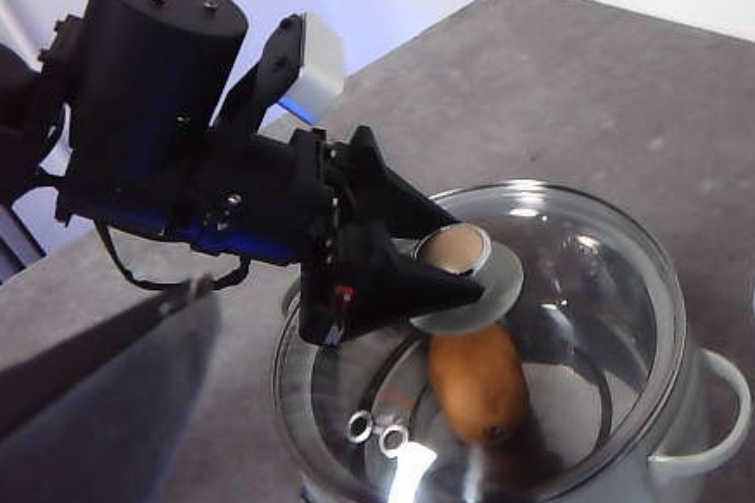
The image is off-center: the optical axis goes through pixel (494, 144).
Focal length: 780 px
Question: in camera coordinates (x forward, y left, z up), what is the position of the potato? use m.
Answer: (0.459, 0.012, -0.131)

Question: Where does the lid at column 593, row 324 lie, in m, relative to the point between the gripper's closed fingertips? Use camera axes x forward, y left, z up.
Answer: (0.392, -0.067, -0.096)

